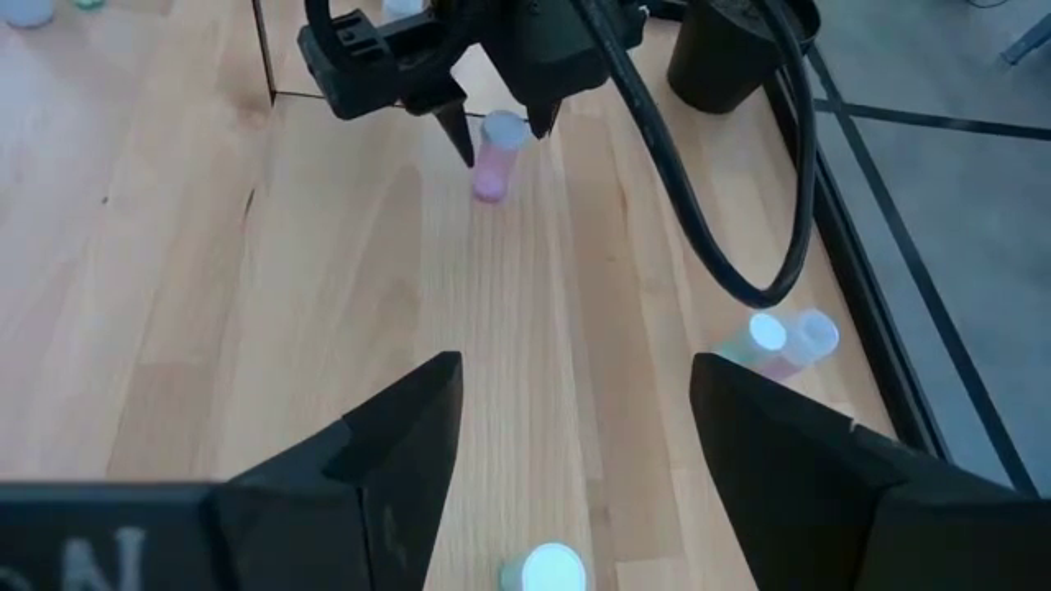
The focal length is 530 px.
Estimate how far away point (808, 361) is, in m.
0.365
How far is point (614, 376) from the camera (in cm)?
37.3
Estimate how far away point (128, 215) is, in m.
0.348
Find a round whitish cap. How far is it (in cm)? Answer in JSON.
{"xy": [504, 130], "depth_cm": 31.8}
